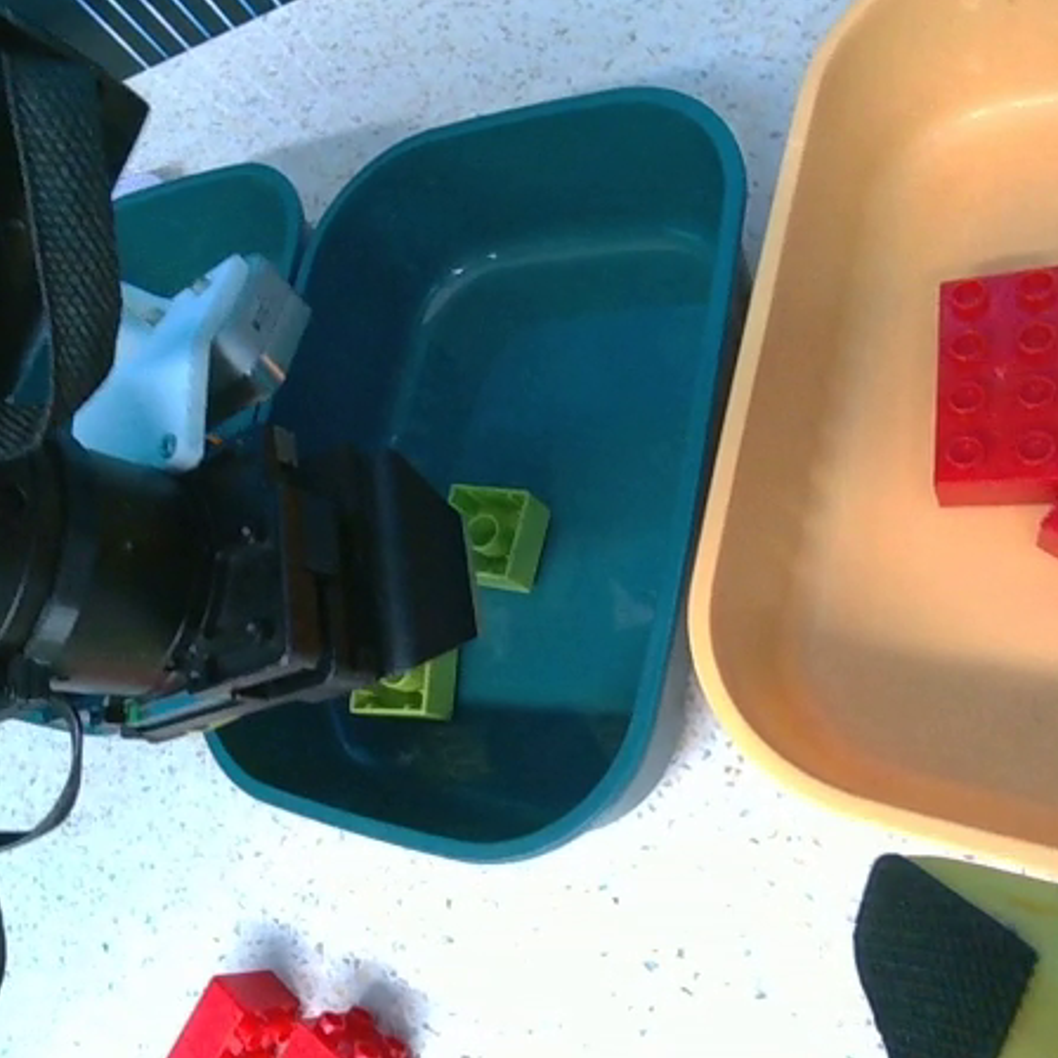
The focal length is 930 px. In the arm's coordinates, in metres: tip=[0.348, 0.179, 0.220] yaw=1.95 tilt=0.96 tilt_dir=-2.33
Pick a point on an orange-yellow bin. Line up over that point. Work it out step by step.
Orange-yellow bin: pixel (922, 671)
Going straight down, the gripper lands at: (809, 918)
Gap right in the picture ≈ 0.040 m
Gap up in the picture ≈ 0.064 m
Picture right, in the arm's axes = (cos(yaw), sin(yaw)) = (cos(1.95), sin(1.95)) = (-0.370, 0.929)
Picture up, in the arm's axes = (-sin(yaw), cos(yaw)) = (-0.929, -0.370)
Move = gap right · picture right + gap up · picture up = 0.040 · (-0.370, 0.929) + 0.064 · (-0.929, -0.370) = (-0.074, 0.013) m
New position = tip + move = (0.348, 0.179) + (-0.074, 0.013) = (0.274, 0.192) m
Length of the move = √((-0.074)² + 0.013²) = 0.075 m
Lined up already (within 0.02 m)? 0.075 ≥ 0.02, so no
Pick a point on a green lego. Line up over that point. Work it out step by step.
Green lego: pixel (501, 523)
Going straight down, the gripper lands at: (809, 918)
Gap right in the picture ≈ -0.077 m
Gap up in the picture ≈ 0.130 m
Picture right, in the arm's axes = (cos(yaw), sin(yaw)) = (cos(1.95), sin(1.95)) = (-0.370, 0.929)
Picture up, in the arm's axes = (-sin(yaw), cos(yaw)) = (-0.929, -0.370)
Move = gap right · picture right + gap up · picture up = -0.077 · (-0.370, 0.929) + 0.130 · (-0.929, -0.370) = (-0.092, -0.120) m
New position = tip + move = (0.348, 0.179) + (-0.092, -0.120) = (0.256, 0.059) m
Length of the move = √((-0.092)² + (-0.120)²) = 0.151 m
Lined up already (within 0.02 m)? 0.151 ≥ 0.02, so no
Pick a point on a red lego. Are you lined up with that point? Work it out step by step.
Red lego: pixel (1007, 327)
Going straight down, the gripper lands at: (809, 918)
Gap right in the picture ≈ 0.081 m
Gap up in the picture ≈ 0.151 m
Picture right, in the arm's axes = (cos(yaw), sin(yaw)) = (cos(1.95), sin(1.95)) = (-0.370, 0.929)
Picture up, in the arm's axes = (-sin(yaw), cos(yaw)) = (-0.929, -0.370)
Move = gap right · picture right + gap up · picture up = 0.081 · (-0.370, 0.929) + 0.151 · (-0.929, -0.370) = (-0.170, 0.019) m
New position = tip + move = (0.348, 0.179) + (-0.170, 0.019) = (0.178, 0.198) m
Length of the move = √((-0.170)² + 0.019²) = 0.171 m
Lined up (within 0.02 m)? 0.171 ≥ 0.02, so no
